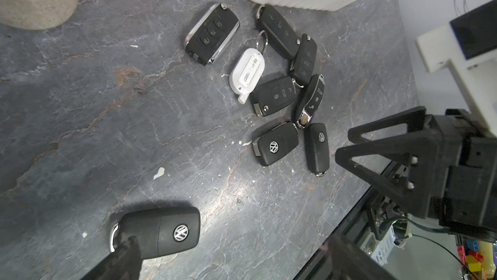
What's the approach-axis offset to the black car key at (277, 142) from the fingertips, in cm? Tell me briefly.
13.5 cm or so.
does the gripper need to shift right to line up with the black car key at (277, 142)
Reply YES or NO.
YES
